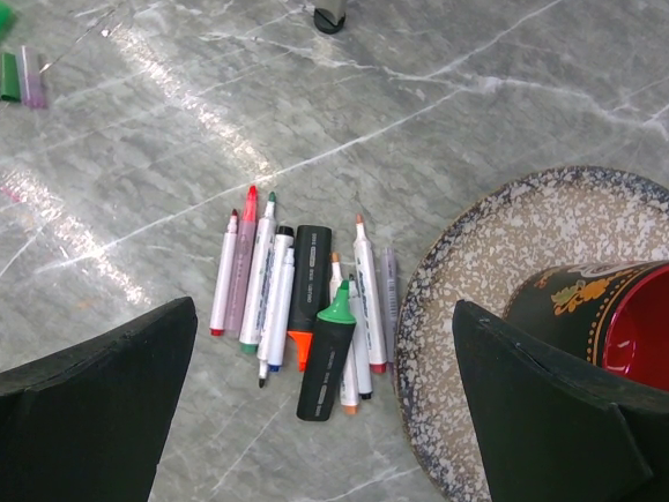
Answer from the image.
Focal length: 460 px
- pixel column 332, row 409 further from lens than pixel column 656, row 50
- no
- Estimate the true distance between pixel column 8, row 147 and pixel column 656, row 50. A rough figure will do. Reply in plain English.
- Straight-line distance, pixel column 8, row 147 to pixel column 656, row 50: 49 centimeters.
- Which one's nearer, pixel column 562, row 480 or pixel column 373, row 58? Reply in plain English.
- Of pixel column 562, row 480 and pixel column 373, row 58, the shallower in depth is pixel column 562, row 480.
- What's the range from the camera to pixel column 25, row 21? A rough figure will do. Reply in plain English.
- In this image, the depth of pixel column 25, row 21 is roughly 32 centimeters.
